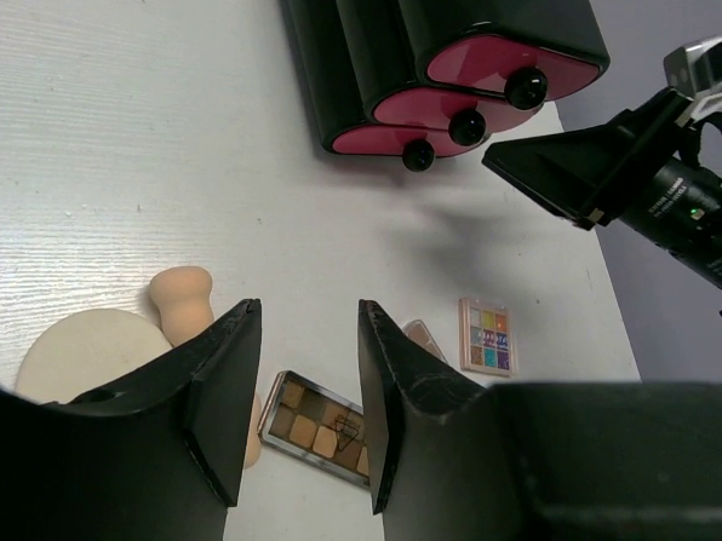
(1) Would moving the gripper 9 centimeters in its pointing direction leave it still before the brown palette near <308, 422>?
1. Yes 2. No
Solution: 2. No
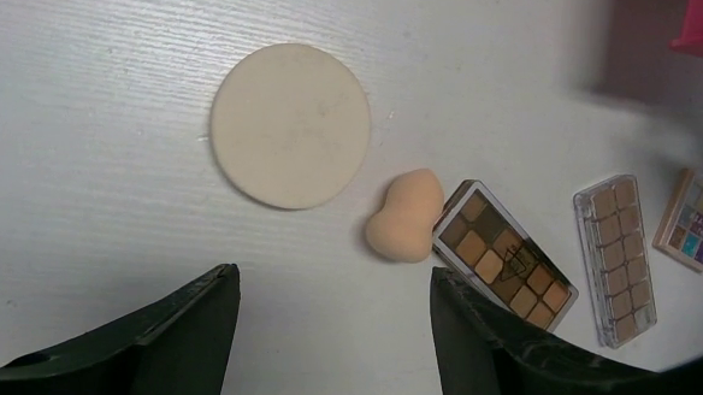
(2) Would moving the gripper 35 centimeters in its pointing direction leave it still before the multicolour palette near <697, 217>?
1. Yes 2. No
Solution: 2. No
